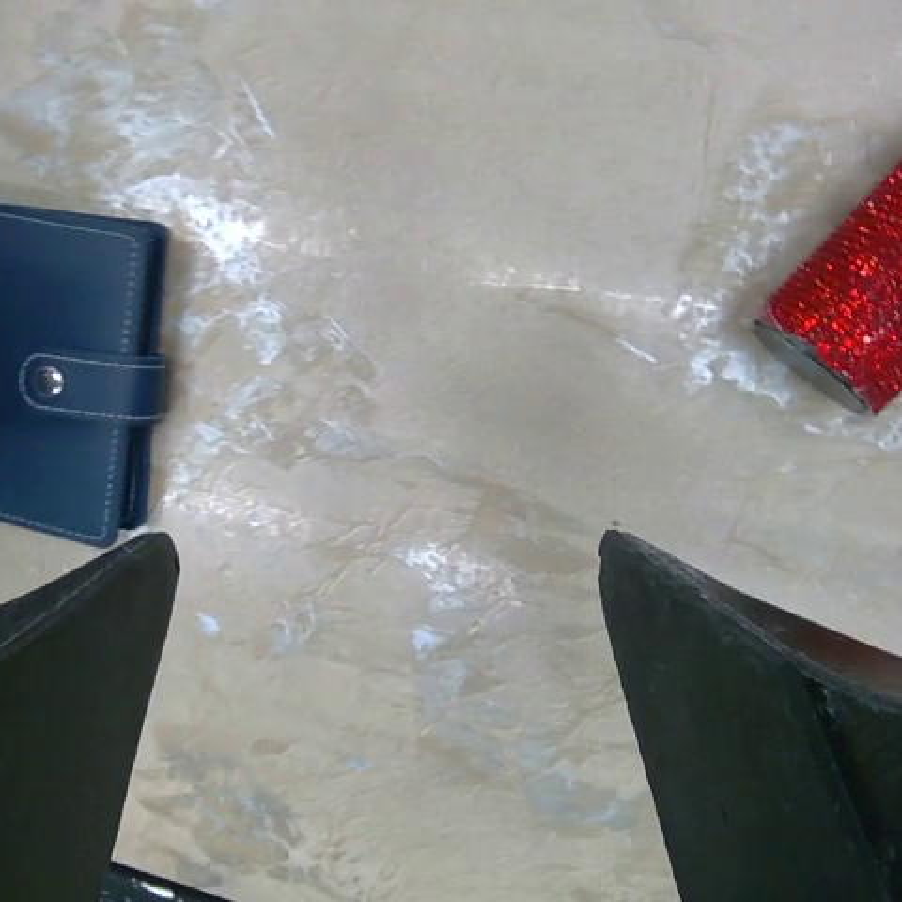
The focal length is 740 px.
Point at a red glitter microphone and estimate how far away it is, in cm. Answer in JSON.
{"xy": [878, 301], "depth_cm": 16.9}
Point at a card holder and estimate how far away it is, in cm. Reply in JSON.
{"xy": [51, 367], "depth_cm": 23.1}
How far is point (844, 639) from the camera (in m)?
0.09
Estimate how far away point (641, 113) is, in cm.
20.3
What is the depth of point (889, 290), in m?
0.17
